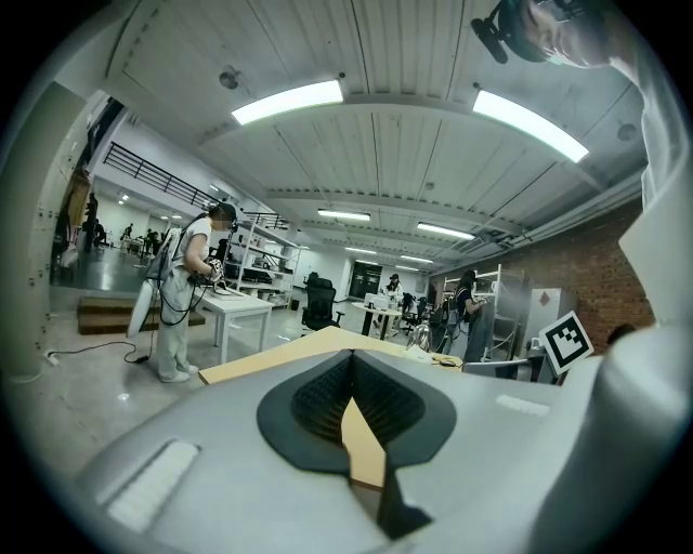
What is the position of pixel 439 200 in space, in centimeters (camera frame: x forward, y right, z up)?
(258.6, 161.5, 126.3)

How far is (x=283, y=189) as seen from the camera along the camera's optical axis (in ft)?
10.88

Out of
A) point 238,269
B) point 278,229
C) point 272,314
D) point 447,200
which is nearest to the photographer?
point 447,200

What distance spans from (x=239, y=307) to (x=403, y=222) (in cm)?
381.7

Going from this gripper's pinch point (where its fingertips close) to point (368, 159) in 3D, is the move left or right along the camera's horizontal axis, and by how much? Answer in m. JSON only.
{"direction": "right", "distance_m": 0.269}

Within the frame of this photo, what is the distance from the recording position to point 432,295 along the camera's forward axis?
5153mm

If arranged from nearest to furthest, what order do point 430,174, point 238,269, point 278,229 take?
point 430,174, point 238,269, point 278,229

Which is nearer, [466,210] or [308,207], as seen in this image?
[466,210]

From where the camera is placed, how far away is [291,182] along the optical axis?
2960 mm

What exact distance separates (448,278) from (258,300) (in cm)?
557.6

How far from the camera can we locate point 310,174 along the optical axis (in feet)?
8.70

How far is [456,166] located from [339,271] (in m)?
4.20

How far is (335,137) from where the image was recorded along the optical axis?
5.729 ft

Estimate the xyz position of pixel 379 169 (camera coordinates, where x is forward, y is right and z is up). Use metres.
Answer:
(2.204, 0.456, 1.532)

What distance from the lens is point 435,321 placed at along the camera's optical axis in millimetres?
3600

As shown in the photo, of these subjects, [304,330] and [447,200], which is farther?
[304,330]

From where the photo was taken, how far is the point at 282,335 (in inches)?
105.03

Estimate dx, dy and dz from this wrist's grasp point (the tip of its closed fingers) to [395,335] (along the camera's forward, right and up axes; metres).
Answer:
(3.934, 1.221, -1.676)

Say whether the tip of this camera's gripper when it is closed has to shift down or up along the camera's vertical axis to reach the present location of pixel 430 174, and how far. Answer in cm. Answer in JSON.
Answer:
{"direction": "up", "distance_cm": 145.0}

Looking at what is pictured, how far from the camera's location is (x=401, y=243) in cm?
510.5

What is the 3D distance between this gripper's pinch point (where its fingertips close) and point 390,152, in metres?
2.40

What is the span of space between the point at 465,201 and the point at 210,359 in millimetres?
4246

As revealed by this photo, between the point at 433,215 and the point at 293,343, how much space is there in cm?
318.2

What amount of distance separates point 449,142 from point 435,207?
1.42m

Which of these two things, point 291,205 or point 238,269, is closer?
point 238,269

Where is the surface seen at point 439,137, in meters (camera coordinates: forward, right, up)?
(1.381, 1.003, 1.489)

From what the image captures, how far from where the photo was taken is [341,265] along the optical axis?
526.0 cm
